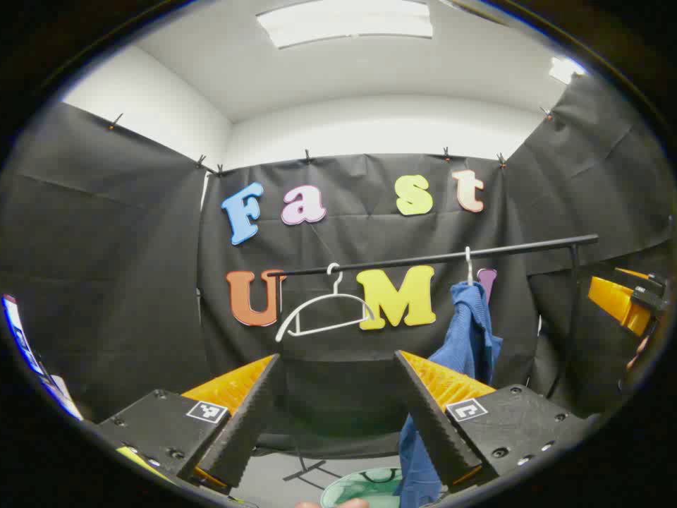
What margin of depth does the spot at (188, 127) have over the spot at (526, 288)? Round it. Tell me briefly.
by 41 cm
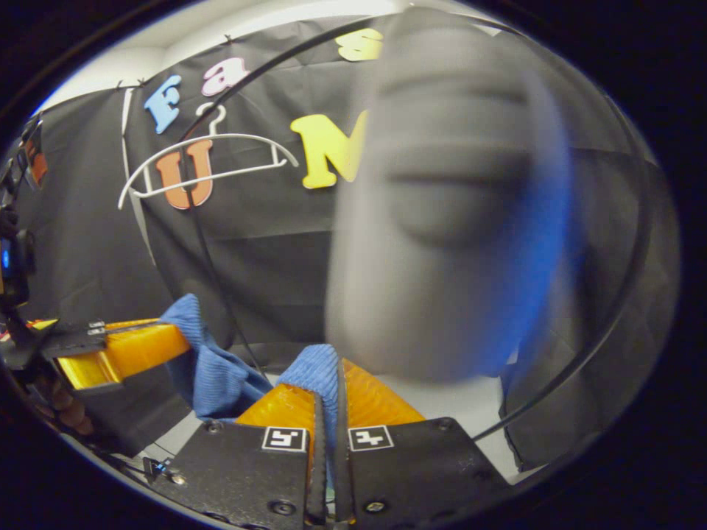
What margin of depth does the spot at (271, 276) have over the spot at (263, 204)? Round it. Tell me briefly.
by 15 cm
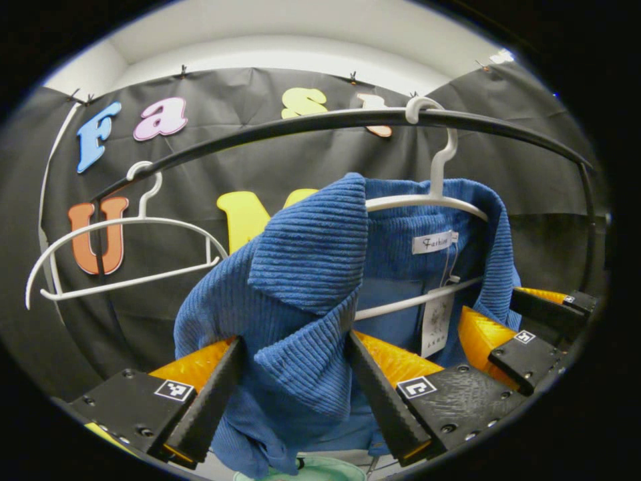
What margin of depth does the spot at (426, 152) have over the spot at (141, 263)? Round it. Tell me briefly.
by 34 cm
